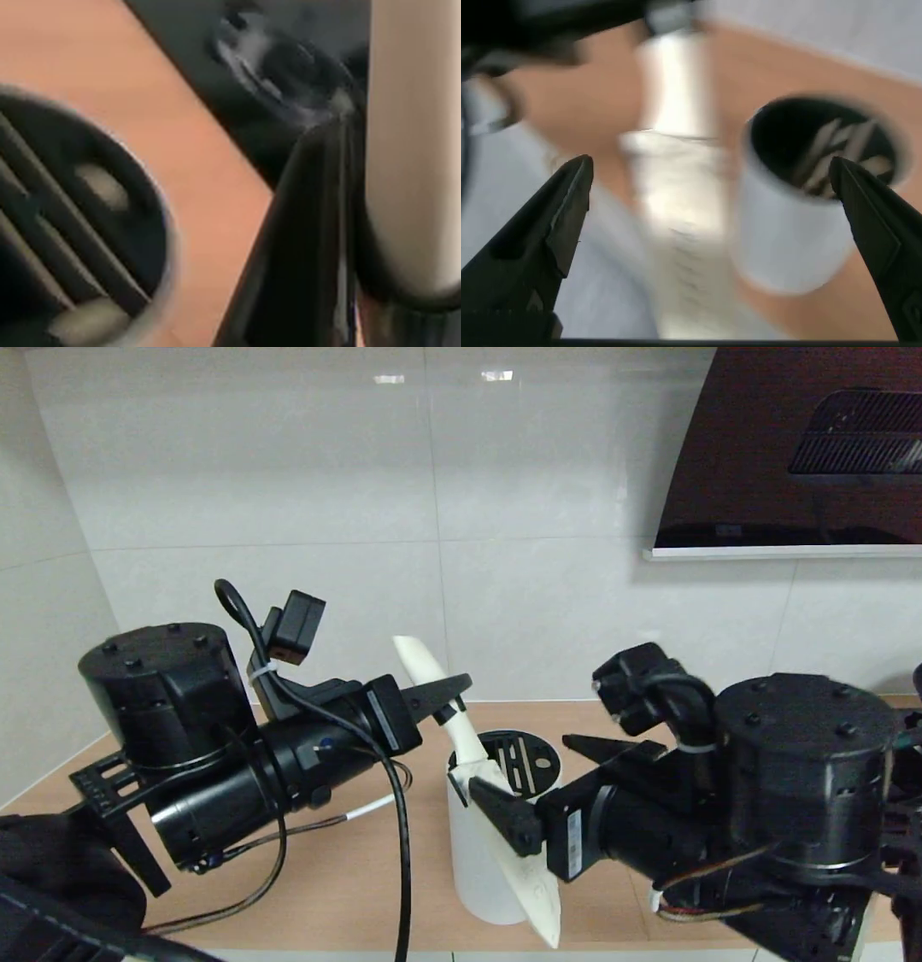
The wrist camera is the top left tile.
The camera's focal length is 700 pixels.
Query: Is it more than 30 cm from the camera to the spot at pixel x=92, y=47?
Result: yep
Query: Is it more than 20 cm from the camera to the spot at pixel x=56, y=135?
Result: yep
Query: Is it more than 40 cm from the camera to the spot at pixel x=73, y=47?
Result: yep
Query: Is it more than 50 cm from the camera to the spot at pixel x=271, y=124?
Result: yep
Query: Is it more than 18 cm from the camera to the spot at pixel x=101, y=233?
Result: yep
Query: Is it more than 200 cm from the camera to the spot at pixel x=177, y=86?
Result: nope
